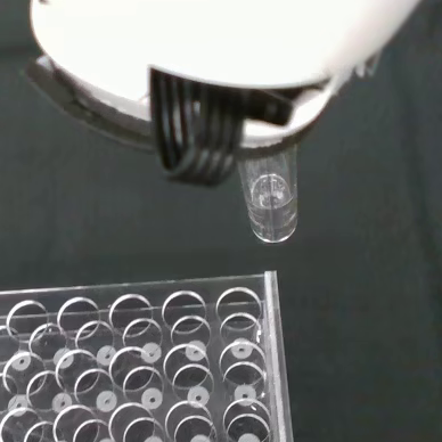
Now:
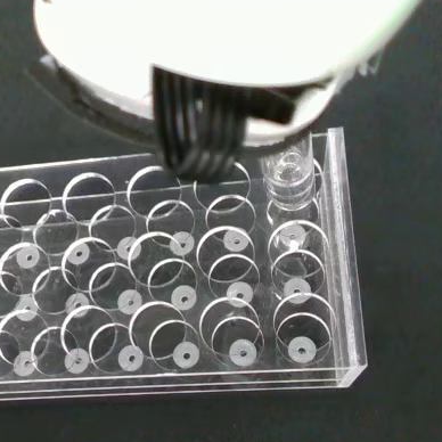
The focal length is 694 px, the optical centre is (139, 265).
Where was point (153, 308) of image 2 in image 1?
[127, 408]
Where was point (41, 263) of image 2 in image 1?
[32, 368]
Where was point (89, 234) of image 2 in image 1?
[76, 345]
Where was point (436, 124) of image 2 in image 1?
[352, 265]
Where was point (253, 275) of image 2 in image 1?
[209, 381]
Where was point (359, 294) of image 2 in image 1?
[293, 400]
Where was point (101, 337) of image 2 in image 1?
[83, 431]
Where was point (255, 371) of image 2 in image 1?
out of view
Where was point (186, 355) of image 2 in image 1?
out of view
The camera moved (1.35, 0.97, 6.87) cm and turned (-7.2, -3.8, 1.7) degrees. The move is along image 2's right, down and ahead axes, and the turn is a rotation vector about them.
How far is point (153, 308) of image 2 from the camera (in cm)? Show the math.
In image 1: (127, 408)
Lens distortion: small
Without the rotation = (127, 408) rotated by (7.2, 3.8, -1.7) degrees = (176, 319)
Disparity in x = 176 - 153 = 23 px
Pixels from centre = 176 - 139 = 37 px
Depth = (focal length * move right - pixels from centre * move ahead) / disparity = (694 * 1.35 - 37 * 6.87) / 23 = (936.9 - 254.19) / 23 = 682.71 / 23 = 29.7 cm
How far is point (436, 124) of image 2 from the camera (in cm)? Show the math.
In image 1: (352, 265)
Lens distortion: small
Without the rotation = (352, 265) rotated by (7.2, 3.8, -1.7) degrees = (404, 169)
Disparity in y = 169 - 124 = 45 px
Pixels from centre = 169 - 265 = -96 px
Depth = (focal length * move down - pixels from centre * move ahead) / disparity = (694 * 0.97 - (-96) * 6.87) / 45 = (673.18 - (-659.52)) / 45 = 1332.7 / 45 = 29.6 cm
